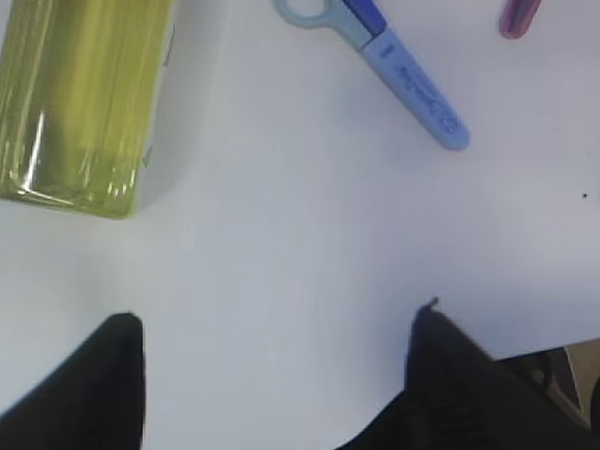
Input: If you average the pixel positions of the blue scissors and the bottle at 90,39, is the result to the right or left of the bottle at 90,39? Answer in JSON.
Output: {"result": "right"}
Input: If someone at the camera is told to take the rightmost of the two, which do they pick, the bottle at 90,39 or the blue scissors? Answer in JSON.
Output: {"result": "the blue scissors"}
